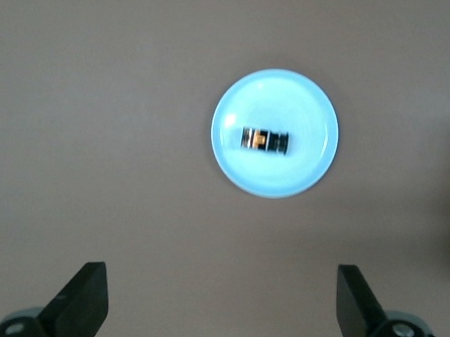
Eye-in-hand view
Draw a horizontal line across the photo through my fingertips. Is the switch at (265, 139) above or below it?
above
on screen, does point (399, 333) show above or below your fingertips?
below
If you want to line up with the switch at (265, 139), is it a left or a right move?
right
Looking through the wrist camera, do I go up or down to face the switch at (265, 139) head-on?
up
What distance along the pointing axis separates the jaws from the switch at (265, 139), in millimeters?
400
